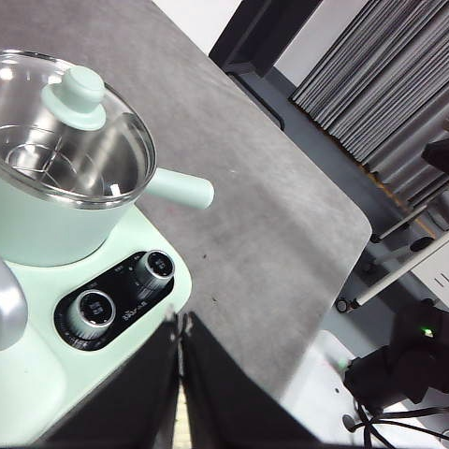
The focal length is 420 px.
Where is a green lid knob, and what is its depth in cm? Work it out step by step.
Location: (73, 100)
Endpoints: (57, 118), (104, 84)
Apparent size = √((104 - 57)² + (118 - 84)²) = 58 px
Physical size ≈ 4.2 cm
Depth = focal length × physical size / apparent size = 420 × 4.2 / 58 = 30.4 cm
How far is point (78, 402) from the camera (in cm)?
29.7
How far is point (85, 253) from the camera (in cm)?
36.5
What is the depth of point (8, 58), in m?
0.337
